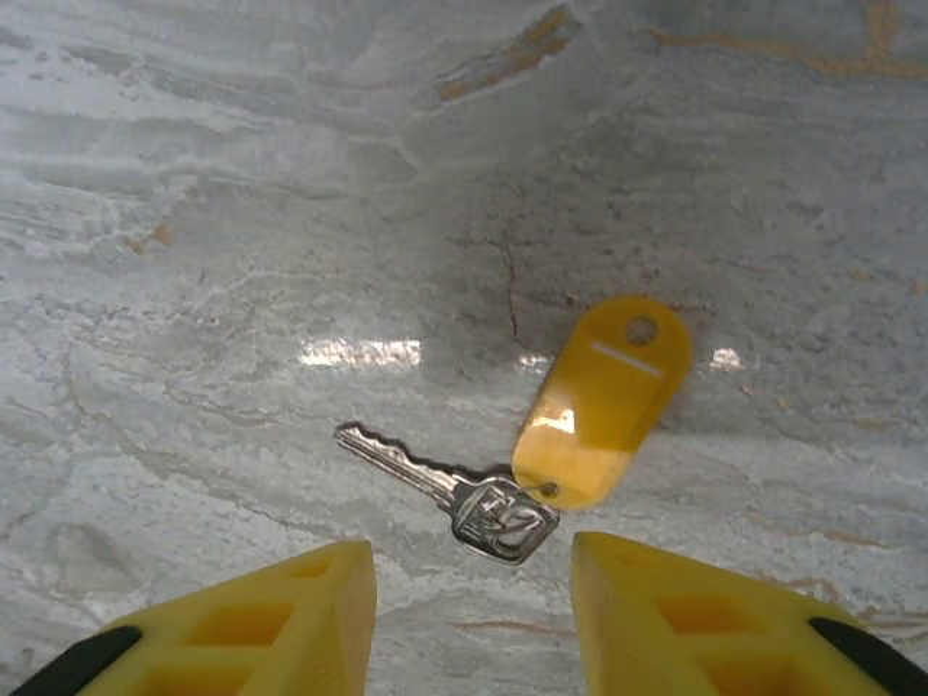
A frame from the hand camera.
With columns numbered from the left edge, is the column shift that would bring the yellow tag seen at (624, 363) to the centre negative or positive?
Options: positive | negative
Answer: negative
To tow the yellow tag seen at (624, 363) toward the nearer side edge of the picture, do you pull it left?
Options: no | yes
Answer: no
